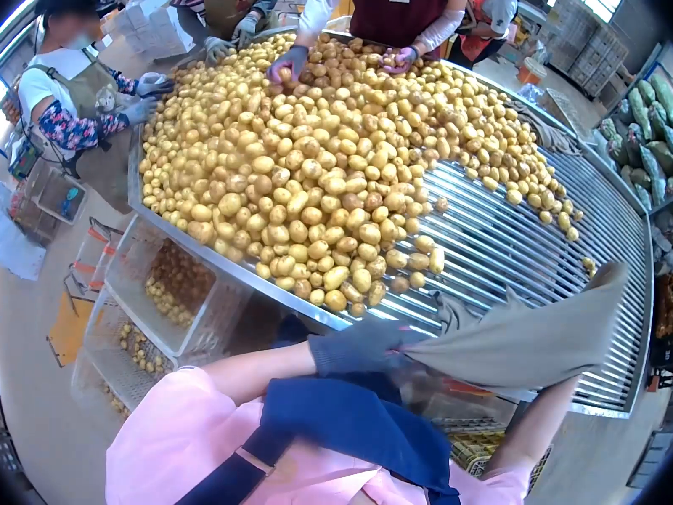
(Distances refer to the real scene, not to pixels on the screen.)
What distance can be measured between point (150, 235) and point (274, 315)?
71.5cm

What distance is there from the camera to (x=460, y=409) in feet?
4.007

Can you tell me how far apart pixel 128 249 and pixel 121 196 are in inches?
10.65

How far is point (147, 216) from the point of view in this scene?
566 millimetres

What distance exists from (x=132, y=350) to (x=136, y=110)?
1061 millimetres

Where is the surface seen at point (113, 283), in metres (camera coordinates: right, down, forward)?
(-0.920, 0.135, 0.768)

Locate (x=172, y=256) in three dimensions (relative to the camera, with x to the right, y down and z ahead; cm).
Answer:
(-77.7, 2.2, 105.7)

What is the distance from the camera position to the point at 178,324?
3.076ft

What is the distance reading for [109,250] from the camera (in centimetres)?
73.4

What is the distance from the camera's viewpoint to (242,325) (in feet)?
3.918

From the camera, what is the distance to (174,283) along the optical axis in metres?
1.034

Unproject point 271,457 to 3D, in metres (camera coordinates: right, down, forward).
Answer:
(-0.054, 0.176, 0.165)

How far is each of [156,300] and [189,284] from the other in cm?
18.6

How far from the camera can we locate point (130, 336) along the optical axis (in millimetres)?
913

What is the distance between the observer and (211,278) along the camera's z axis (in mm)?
1022

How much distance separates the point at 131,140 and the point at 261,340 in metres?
1.178

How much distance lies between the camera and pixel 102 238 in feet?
2.398
